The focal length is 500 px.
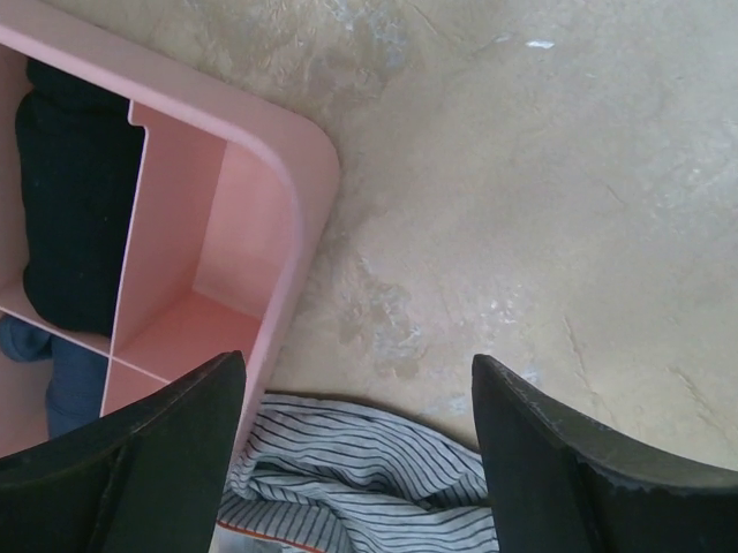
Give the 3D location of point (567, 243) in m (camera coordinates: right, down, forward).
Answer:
(0.089, -0.015, 0.220)

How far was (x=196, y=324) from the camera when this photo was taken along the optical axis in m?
0.253

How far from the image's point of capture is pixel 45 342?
9.52 inches

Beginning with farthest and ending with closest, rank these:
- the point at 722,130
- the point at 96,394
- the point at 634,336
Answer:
the point at 96,394 > the point at 634,336 > the point at 722,130

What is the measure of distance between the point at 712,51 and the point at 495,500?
17.7 centimetres

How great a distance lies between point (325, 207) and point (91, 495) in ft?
0.507

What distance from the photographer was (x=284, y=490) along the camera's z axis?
319 mm

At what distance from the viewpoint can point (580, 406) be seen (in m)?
0.255

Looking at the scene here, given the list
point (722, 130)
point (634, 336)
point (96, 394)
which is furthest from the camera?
point (96, 394)

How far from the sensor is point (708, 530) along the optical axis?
4.5 centimetres

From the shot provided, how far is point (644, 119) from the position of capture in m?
0.192

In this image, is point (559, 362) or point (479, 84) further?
point (559, 362)

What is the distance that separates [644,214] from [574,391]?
3.81 inches

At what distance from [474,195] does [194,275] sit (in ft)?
0.498

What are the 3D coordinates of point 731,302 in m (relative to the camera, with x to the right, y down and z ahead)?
(0.161, 0.012, 0.215)

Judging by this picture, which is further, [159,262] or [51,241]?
[159,262]

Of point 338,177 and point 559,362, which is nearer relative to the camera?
point 338,177

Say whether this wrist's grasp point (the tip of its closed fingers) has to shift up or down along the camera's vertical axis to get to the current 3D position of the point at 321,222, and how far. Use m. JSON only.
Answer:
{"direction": "up", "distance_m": 0.048}

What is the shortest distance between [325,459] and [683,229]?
222 mm

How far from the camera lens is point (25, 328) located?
229mm

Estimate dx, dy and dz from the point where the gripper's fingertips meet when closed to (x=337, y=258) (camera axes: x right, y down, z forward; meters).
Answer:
(-0.012, -0.034, 0.099)

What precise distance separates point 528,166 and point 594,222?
38 mm

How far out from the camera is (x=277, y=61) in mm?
212

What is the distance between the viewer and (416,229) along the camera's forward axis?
0.761ft

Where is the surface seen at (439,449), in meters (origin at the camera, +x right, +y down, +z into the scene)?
(0.040, 0.097, 0.276)

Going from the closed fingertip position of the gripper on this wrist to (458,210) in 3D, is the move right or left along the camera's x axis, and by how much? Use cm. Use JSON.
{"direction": "right", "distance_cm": 4.4}

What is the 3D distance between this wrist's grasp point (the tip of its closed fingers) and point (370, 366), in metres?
0.126
